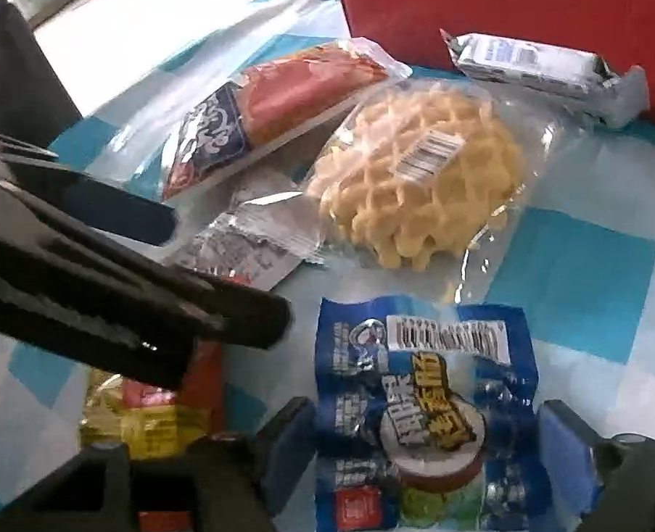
Prompt: the depth at the surface at 247,275?
(A) 135 mm (B) 82 mm (C) 220 mm
Response: C

Prompt: If I'm looking through this camera, how far away is the surface at 468,250?
(A) 98 mm (B) 196 mm
Response: B

Prompt: the depth at the surface at 294,348?
(A) 404 mm (B) 202 mm (C) 286 mm
Response: B

Prompt: How far is the surface at 371,43 from where the picture was taken?
(A) 43 mm (B) 80 mm (C) 147 mm (D) 273 mm
Response: D

